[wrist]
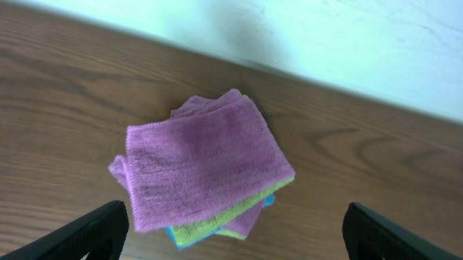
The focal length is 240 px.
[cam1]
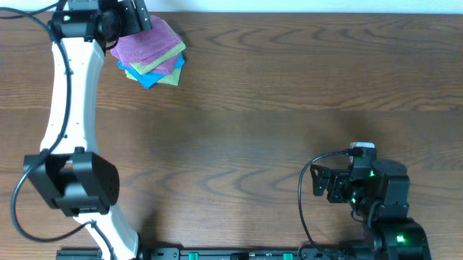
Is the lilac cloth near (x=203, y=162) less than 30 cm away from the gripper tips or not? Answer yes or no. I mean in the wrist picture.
yes
